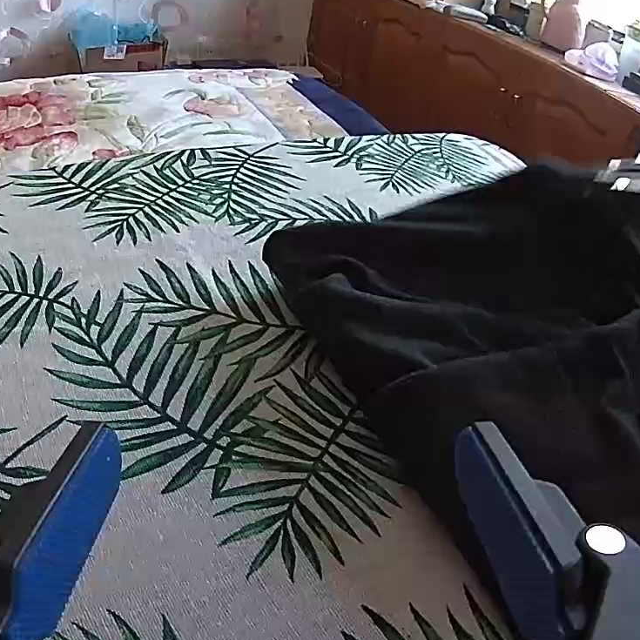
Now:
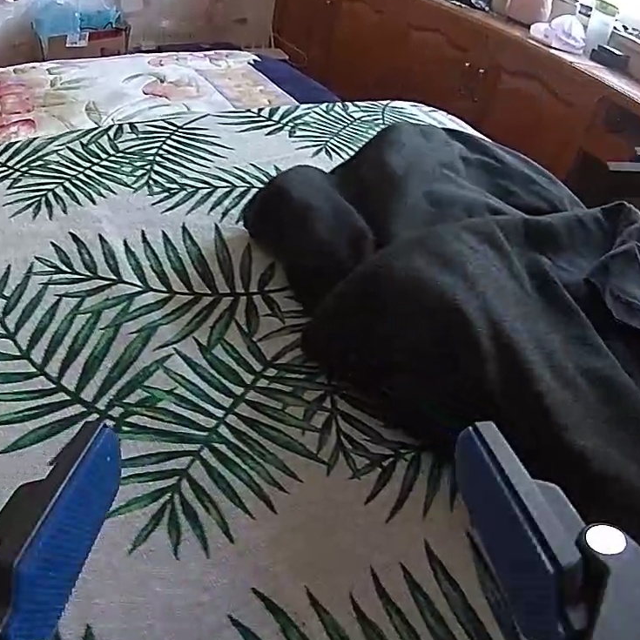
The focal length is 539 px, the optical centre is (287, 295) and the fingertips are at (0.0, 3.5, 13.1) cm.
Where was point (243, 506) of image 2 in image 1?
[351, 531]
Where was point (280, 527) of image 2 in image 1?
[385, 550]
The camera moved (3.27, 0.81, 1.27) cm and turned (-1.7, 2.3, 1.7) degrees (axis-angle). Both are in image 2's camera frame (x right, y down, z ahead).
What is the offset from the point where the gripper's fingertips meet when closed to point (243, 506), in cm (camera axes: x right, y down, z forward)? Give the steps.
Match in image 1: (351, 531)
Lens distortion: too large to triangulate
Depth by eye ≈ 17.1 cm
Right of the camera ≈ -1.5 cm
Down from the camera ≈ 7.1 cm
Offset = (right, down, depth) - fingertips = (-1.5, 7.1, 17.1) - (0.0, 3.5, 13.1) = (-1.5, 3.6, 4.0) cm
Is that point where the fingertips would close? no
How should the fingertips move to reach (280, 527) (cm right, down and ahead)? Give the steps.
Match in image 1: (385, 550)
Lens distortion: too large to triangulate
Depth by eye ≈ 16.8 cm
Right of the camera ≈ -0.2 cm
Down from the camera ≈ 7.8 cm
Offset = (right, down, depth) - fingertips = (-0.2, 7.8, 16.8) - (0.0, 3.5, 13.1) = (-0.2, 4.3, 3.7) cm
Is that point where the fingertips would close? no
